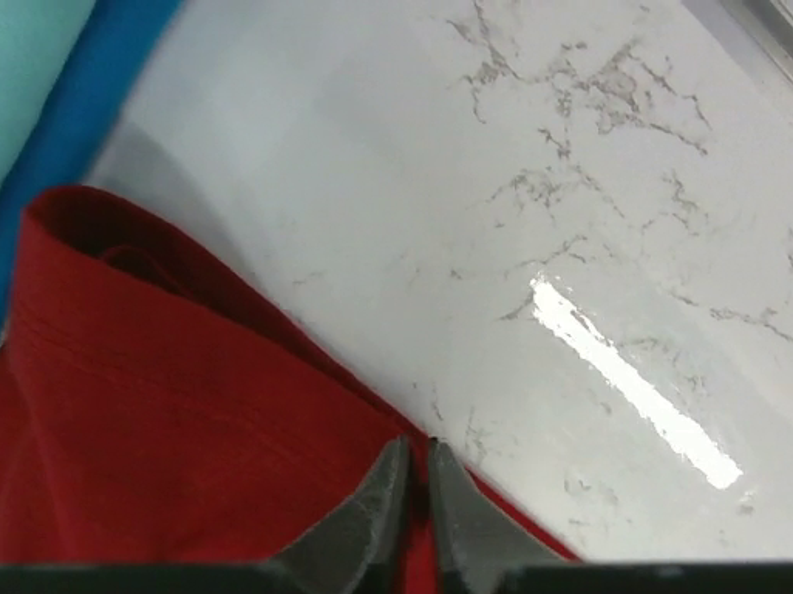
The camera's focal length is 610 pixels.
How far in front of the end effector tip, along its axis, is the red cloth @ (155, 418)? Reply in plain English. Around 0.8 centimetres to go.
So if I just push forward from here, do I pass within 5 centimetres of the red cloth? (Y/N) N.
